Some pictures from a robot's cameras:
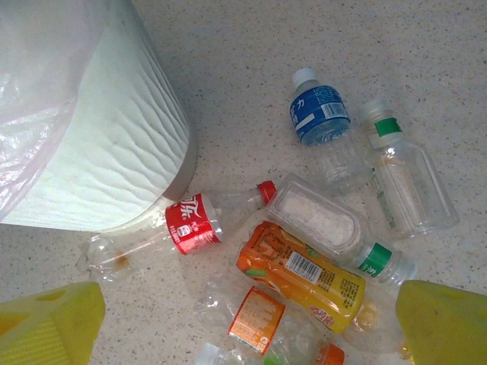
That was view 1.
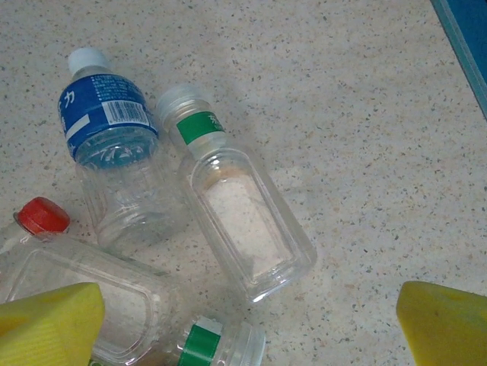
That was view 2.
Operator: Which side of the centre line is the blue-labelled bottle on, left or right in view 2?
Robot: left
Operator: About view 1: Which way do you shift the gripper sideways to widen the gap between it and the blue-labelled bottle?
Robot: left
